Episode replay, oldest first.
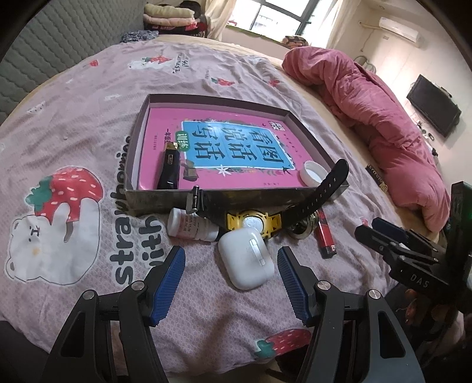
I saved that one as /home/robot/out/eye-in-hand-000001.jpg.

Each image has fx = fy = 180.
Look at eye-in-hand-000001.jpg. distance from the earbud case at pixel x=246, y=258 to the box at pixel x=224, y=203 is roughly 62mm
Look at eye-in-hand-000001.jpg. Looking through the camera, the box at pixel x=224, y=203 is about 191mm away.
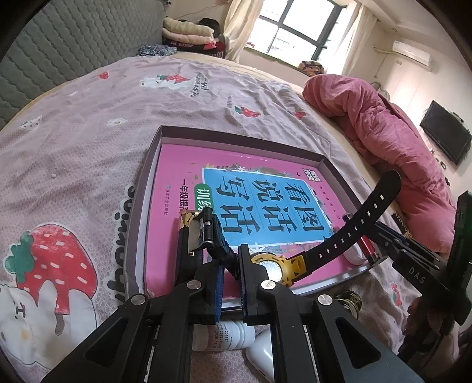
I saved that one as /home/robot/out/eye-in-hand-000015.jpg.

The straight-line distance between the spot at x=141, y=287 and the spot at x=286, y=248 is 143mm.
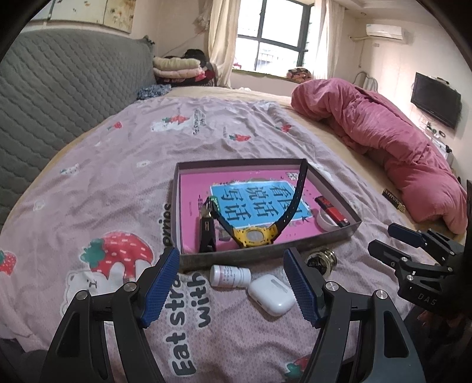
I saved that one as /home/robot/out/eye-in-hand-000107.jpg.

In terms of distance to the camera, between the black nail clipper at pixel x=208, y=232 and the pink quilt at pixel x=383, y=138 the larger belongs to the pink quilt.
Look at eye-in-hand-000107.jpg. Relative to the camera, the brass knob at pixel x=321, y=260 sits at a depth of 220mm.
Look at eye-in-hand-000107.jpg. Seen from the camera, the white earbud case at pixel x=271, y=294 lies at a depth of 189mm.
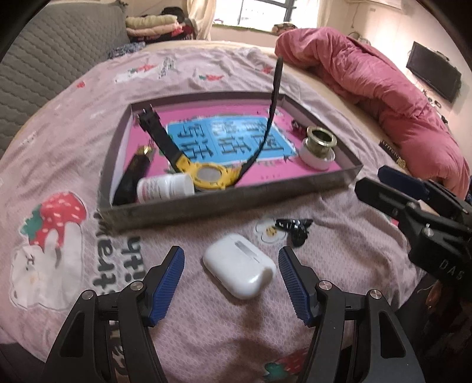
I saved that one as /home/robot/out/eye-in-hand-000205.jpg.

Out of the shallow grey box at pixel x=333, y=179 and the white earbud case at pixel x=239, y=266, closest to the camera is the white earbud case.
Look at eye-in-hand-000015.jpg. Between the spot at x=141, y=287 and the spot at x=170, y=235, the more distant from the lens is the spot at x=170, y=235.
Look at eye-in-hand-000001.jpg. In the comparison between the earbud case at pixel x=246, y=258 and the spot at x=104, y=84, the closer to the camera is the earbud case at pixel x=246, y=258.
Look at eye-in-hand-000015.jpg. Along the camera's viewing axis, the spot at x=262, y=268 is 95mm out.
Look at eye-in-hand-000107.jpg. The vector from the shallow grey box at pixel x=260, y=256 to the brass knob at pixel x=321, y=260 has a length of 88mm.
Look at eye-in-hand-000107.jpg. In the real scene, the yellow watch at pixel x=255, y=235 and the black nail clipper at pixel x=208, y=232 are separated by 64mm, point to point.
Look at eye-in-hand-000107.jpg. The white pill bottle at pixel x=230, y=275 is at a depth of 202mm.
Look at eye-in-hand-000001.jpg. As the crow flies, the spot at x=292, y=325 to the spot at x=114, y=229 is 200mm.
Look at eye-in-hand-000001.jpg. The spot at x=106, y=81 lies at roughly 299mm from the camera.
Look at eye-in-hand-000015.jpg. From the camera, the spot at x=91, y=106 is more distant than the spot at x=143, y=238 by 108mm.
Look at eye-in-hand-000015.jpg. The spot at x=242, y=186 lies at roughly 227mm from the camera.
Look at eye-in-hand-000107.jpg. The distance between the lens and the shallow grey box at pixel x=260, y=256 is 228mm.
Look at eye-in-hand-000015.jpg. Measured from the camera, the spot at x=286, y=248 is 182mm away.
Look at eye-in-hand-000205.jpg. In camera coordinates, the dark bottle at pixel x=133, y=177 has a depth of 154mm.
